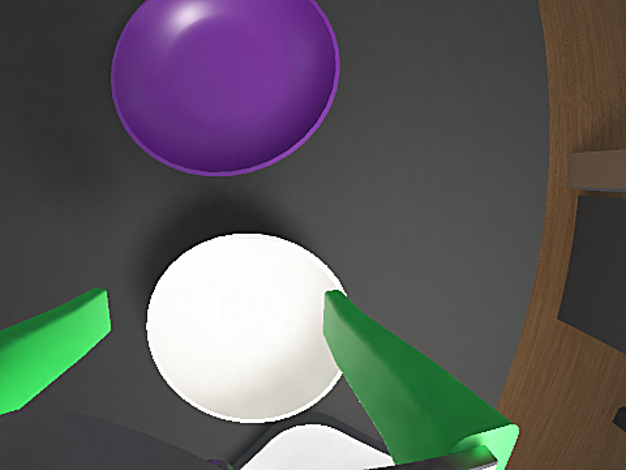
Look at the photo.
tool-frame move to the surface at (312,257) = right by 5.5 cm, up by 1.4 cm and forward by 6.5 cm
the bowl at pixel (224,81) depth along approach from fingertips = 12.1 cm
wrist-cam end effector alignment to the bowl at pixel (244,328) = right by 0.8 cm and down by 5.6 cm
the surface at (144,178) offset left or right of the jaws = left by 7.4 cm
